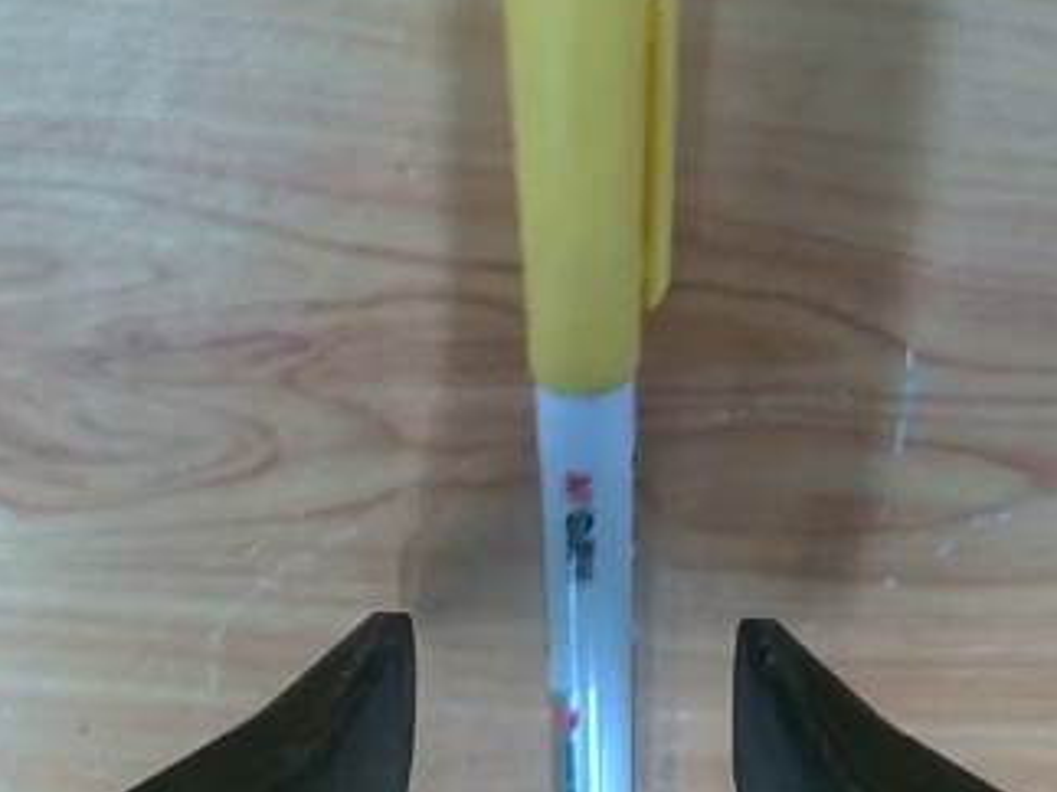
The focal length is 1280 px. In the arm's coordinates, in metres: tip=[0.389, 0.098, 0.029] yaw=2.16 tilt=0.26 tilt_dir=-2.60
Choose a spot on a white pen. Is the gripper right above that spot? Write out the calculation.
White pen: at (587, 14)
Going straight down, the gripper lands at: (529, 603)
Error right in the picture: about 0.006 m
Error up in the picture: about 0.073 m
Picture right, in the arm's axes = (cos(yaw), sin(yaw)) = (cos(2.16), sin(2.16)) = (-0.556, 0.831)
Picture up, in the arm's axes = (-sin(yaw), cos(yaw)) = (-0.831, -0.556)
Move = error right * picture right + error up * picture up = 0.006 * (-0.556, 0.831) + 0.073 * (-0.831, -0.556) = (-0.064, -0.036) m
New position = tip + move = (0.389, 0.098) + (-0.064, -0.036) = (0.325, 0.062) m
Length of the move = sqrt((-0.064)^2 + (-0.036)^2) = 0.073 m
Lined up (within 0.02 m)? 0.073 >= 0.02, so no
